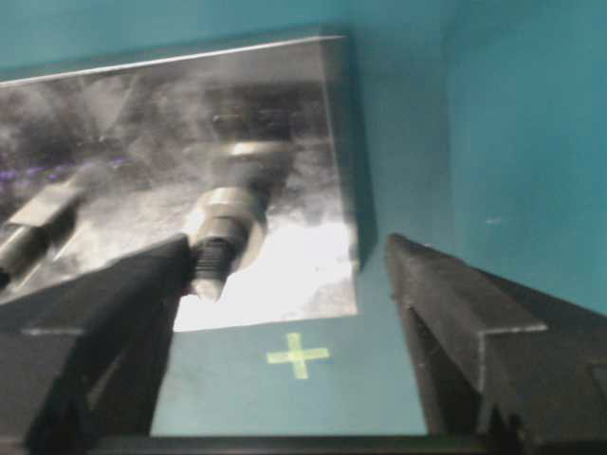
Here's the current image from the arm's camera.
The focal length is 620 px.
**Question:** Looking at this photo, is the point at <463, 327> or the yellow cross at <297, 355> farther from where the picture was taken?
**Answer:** The yellow cross at <297, 355>

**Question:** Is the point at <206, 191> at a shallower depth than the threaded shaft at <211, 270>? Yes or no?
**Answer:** No

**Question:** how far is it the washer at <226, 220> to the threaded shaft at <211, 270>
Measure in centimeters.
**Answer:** Approx. 2.3 cm

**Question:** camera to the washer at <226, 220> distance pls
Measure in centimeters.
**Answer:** Approx. 17.9 cm

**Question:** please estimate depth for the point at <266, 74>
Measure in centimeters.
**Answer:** Approx. 18.8 cm

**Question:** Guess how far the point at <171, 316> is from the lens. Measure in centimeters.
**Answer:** Approx. 13.6 cm

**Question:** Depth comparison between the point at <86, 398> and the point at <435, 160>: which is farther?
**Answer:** The point at <435, 160>

